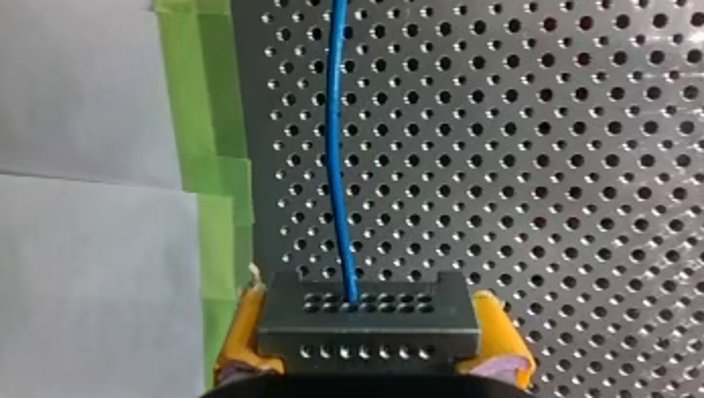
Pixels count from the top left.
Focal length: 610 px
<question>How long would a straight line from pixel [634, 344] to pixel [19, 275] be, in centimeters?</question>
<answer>46.7 centimeters.</answer>
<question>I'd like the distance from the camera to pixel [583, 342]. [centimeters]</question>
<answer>40.6 centimeters.</answer>
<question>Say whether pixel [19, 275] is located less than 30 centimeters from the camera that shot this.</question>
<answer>No.</answer>
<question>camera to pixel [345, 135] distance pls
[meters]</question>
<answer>0.401 meters.</answer>
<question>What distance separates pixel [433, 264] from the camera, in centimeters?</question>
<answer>41.7 centimeters.</answer>
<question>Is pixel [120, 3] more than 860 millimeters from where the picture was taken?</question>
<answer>No.</answer>
